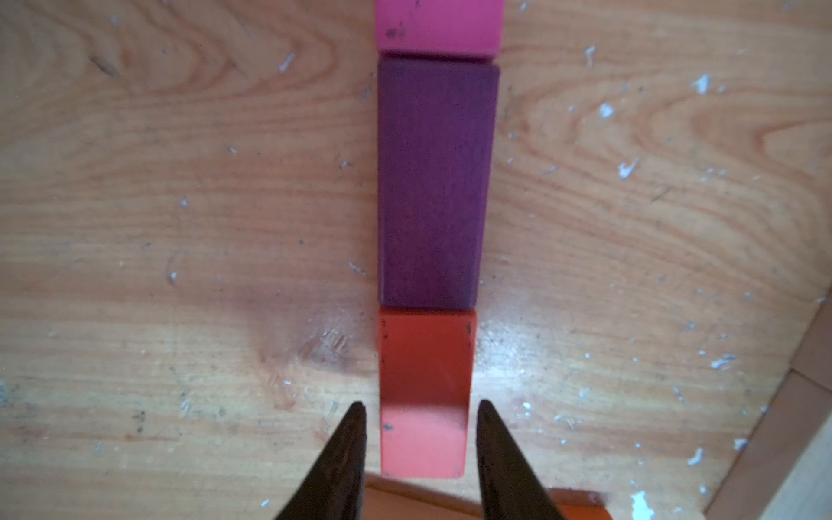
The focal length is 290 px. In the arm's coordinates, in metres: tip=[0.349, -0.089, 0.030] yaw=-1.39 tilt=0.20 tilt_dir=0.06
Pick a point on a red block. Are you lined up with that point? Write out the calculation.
Red block: pixel (422, 392)
Spot straight below the gripper: (421, 415)
Offset right in the image ≈ 0.000 m
Offset up in the image ≈ 0.012 m
Image right, in the arm's axes = (cos(yaw), sin(yaw)) = (cos(-1.39), sin(-1.39)) = (0.180, -0.984)
Image up, in the arm's axes = (-sin(yaw), cos(yaw)) = (0.984, 0.180)
Move = offset right × image right + offset up × image up = 0.000 × (0.180, -0.984) + 0.012 × (0.984, 0.180) = (0.012, 0.002) m
Target = tip + move = (0.349, -0.089) + (0.012, 0.002) = (0.361, -0.087) m
Distance to move = √(0.012² + 0.002²) = 0.012 m
Lined up (within 0.02 m)? 0.012 < 0.02, so yes
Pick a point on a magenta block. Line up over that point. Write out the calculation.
Magenta block: pixel (439, 23)
Spot straight below the gripper: (421, 415)
Offset right in the image ≈ 0.004 m
Offset up in the image ≈ 0.103 m
Image right, in the arm's axes = (cos(yaw), sin(yaw)) = (cos(-1.39), sin(-1.39)) = (0.180, -0.984)
Image up, in the arm's axes = (-sin(yaw), cos(yaw)) = (0.984, 0.180)
Move = offset right × image right + offset up × image up = 0.004 × (0.180, -0.984) + 0.103 × (0.984, 0.180) = (0.102, 0.015) m
Target = tip + move = (0.349, -0.089) + (0.102, 0.015) = (0.451, -0.074) m
Distance to move = √(0.102² + 0.015²) = 0.103 m
Already lined up (within 0.02 m)? 0.103 ≥ 0.02, so no
